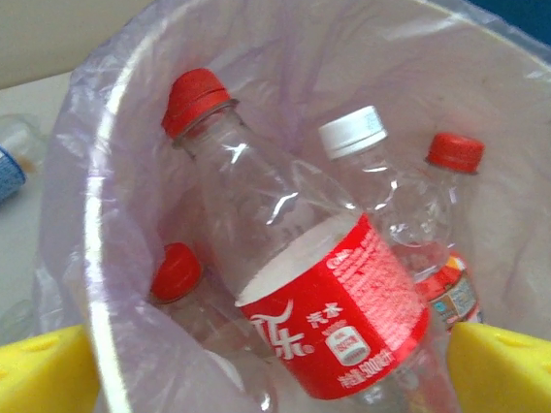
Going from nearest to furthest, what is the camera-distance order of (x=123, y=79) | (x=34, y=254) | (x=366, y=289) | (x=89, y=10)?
1. (x=123, y=79)
2. (x=366, y=289)
3. (x=34, y=254)
4. (x=89, y=10)

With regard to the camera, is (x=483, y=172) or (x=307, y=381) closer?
(x=307, y=381)

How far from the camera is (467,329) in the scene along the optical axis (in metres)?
0.087

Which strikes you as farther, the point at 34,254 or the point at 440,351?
the point at 34,254

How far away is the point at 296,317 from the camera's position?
0.436 feet

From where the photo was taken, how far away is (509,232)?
216 millimetres

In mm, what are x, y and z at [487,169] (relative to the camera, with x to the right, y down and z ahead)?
(118, -21, 213)

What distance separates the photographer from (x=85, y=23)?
463 millimetres

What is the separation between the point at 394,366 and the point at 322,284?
3.8cm

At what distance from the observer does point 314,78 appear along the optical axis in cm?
19.7

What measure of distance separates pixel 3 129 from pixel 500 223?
1.317ft

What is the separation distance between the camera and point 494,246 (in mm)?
222

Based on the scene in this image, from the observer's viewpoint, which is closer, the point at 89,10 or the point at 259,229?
the point at 259,229

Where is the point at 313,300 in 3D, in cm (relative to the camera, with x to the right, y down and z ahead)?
(1.3, 3.2, 13.1)

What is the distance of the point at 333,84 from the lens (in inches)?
8.00

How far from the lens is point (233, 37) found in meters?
0.152

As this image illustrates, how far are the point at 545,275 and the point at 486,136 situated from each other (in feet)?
0.266

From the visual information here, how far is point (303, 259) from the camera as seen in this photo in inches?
5.27

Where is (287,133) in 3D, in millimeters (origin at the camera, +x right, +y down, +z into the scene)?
(7, -42, 217)

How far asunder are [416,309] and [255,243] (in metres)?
0.064

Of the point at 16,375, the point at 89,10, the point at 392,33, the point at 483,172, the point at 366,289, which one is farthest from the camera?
the point at 89,10

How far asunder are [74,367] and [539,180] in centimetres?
22.1

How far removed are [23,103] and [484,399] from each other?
1.665ft
